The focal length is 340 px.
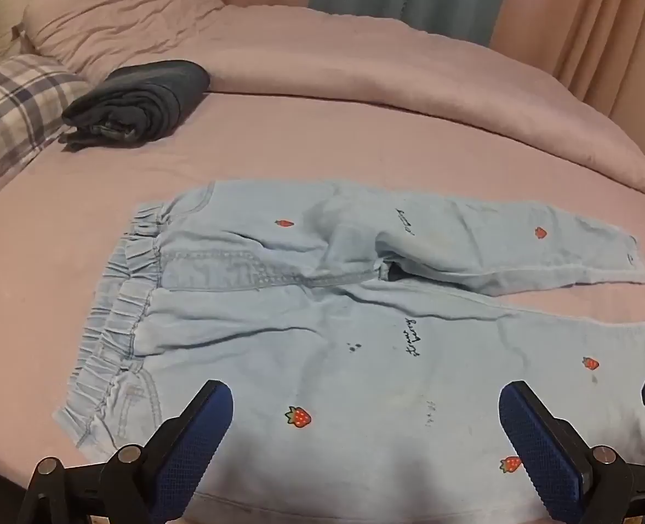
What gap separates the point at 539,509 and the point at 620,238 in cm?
44.9

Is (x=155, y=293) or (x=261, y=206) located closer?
(x=155, y=293)

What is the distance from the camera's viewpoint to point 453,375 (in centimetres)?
22.7

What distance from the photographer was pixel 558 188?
1.634 ft

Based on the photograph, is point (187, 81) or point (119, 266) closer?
point (119, 266)

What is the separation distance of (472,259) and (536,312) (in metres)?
0.089

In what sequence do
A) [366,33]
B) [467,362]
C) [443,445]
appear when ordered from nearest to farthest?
[443,445], [467,362], [366,33]

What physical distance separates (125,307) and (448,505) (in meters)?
0.262

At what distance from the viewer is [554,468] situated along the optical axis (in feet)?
0.191

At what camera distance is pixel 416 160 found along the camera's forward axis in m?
0.471

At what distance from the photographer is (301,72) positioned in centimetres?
57.9

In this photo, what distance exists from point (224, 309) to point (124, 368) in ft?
0.283

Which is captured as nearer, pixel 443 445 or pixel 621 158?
pixel 443 445

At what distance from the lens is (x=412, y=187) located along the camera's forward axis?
42.0cm

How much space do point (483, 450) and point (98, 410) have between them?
258 millimetres

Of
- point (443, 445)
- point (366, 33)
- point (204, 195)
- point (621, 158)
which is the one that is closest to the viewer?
point (443, 445)

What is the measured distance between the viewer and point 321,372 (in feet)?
0.715

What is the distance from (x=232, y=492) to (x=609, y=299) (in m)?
0.446

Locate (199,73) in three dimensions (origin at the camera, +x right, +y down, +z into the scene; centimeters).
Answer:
(-23.7, -34.8, 53.2)

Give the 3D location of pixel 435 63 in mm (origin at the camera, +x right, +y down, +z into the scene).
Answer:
(266, -512, 724)

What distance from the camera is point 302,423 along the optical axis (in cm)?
18.8

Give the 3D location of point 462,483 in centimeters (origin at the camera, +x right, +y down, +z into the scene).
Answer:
(8.5, 14.0, 16.8)

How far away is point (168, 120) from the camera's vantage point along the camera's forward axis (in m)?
0.448
